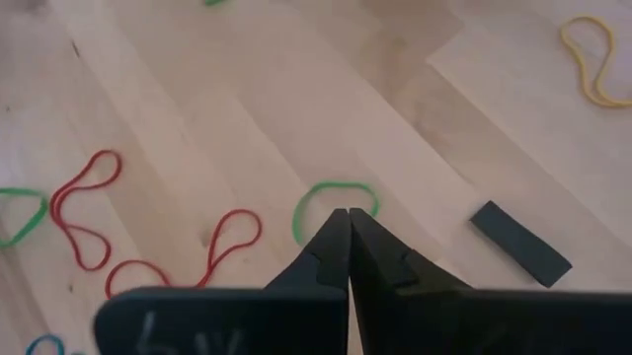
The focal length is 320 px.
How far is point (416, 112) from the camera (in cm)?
25.4
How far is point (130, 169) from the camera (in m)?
0.281
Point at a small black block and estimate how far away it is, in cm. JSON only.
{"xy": [518, 242], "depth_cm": 21.2}
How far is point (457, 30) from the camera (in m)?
0.267
